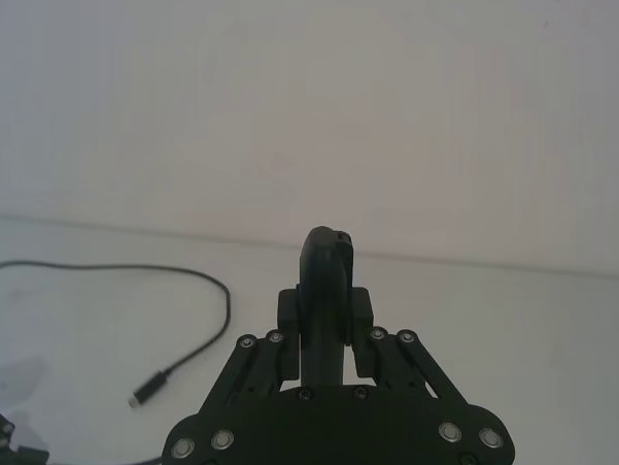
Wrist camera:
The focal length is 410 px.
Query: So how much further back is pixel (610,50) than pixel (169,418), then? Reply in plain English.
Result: Measured from the camera, pixel (610,50) sits behind pixel (169,418) by 4.0 inches.
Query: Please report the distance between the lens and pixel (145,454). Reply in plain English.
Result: The distance between the lens and pixel (145,454) is 10.7 inches.
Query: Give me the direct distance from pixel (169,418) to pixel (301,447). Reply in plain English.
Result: Taking depth into account, pixel (169,418) and pixel (301,447) are 9.5 inches apart.
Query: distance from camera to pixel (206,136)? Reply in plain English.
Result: The distance from the camera to pixel (206,136) is 21.0 inches.
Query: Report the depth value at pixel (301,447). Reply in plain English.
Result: The estimated depth of pixel (301,447) from the camera is 3.7 inches.
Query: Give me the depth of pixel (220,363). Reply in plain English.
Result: The camera depth at pixel (220,363) is 13.3 inches.
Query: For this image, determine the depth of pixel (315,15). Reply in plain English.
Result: The depth of pixel (315,15) is 17.1 inches.
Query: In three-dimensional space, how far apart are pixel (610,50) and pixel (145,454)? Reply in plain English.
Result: The distance from pixel (610,50) to pixel (145,454) is 21.3 inches.
